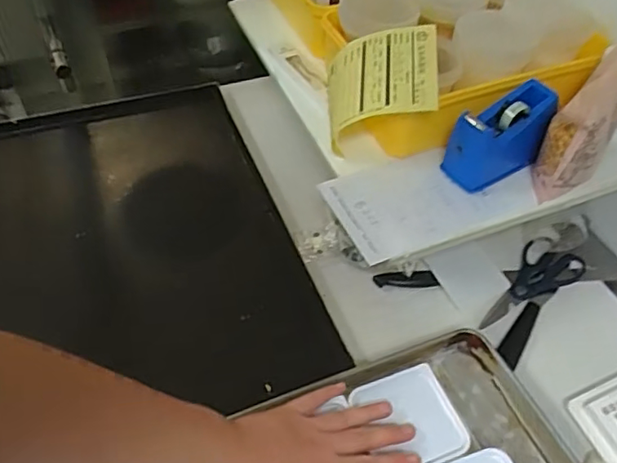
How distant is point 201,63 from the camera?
256.6 centimetres

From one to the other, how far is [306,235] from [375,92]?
232 millimetres

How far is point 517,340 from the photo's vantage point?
2.407ft

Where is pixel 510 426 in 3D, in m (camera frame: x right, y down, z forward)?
(0.222, 0.214, 0.639)

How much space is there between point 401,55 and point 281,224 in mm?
307

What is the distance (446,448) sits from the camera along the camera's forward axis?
1.780ft

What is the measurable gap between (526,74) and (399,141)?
17.3 centimetres

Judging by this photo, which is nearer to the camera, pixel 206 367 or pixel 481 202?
pixel 481 202

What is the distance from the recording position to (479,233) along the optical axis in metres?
0.662

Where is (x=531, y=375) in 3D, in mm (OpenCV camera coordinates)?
(272, 175, 706)

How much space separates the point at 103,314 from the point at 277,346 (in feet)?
0.878

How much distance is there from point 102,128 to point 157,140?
9.3 cm

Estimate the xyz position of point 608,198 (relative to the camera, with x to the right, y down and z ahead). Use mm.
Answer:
(431, -47, 820)

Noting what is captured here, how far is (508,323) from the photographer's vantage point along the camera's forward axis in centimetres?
74.7

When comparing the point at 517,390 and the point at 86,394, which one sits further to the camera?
the point at 517,390

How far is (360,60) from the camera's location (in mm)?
711

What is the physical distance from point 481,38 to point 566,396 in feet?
1.492

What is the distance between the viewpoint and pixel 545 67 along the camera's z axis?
0.711m

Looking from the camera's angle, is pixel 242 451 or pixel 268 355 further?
pixel 268 355

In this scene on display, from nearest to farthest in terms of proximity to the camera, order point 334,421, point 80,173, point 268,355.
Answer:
point 334,421 → point 268,355 → point 80,173

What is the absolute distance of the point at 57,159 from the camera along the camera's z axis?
97.8cm

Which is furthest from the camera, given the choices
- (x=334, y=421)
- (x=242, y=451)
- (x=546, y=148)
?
(x=546, y=148)

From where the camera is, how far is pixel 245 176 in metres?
0.941
